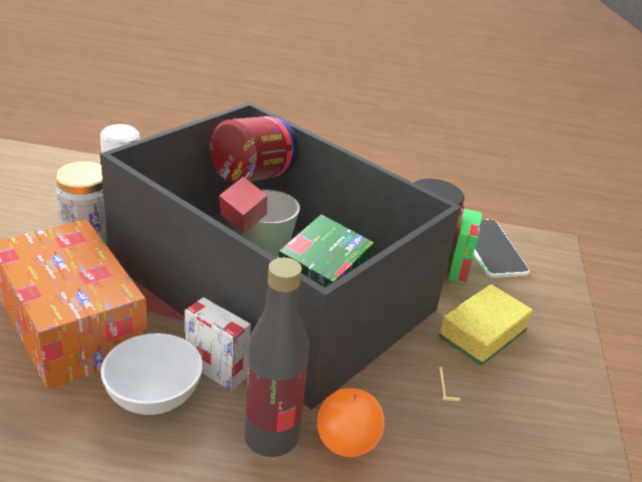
1. Relative to the box at pixel (219, 341), how far back does the phone at pixel (498, 252) sit?
Options: 657 mm | 299 mm
299 mm
2. Relative to pixel (46, 322), how far back does the block at pixel (243, 205) sit?
Options: 269 mm | 688 mm | 430 mm | 168 mm
168 mm
3. Relative to pixel (459, 317), how far back does pixel (215, 190) sit?
Options: 180 mm | 334 mm | 621 mm
180 mm
4. Relative to the sponge at pixel (485, 323), how far back does pixel (632, 423) sit?
Options: 771 mm | 216 mm | 505 mm | 331 mm
771 mm
5. Relative to pixel (431, 196), how far back does pixel (581, 182) sit?
Options: 2705 mm | 1750 mm | 4179 mm | 6459 mm
1750 mm
6. how far away is pixel (518, 340) from the camera in this shot
Options: 1571 mm | 2531 mm | 4079 mm | 975 mm
975 mm
7. If you measured straight from the sponge at pixel (485, 323) to the box at pixel (219, 341) with a ruler, what would you get?
Options: 175 mm | 677 mm | 89 mm | 344 mm
344 mm
8. Measure how far pixel (46, 322) and the block at pixel (243, 205) are from each other.
Options: 549 mm | 287 mm | 79 mm | 150 mm
287 mm
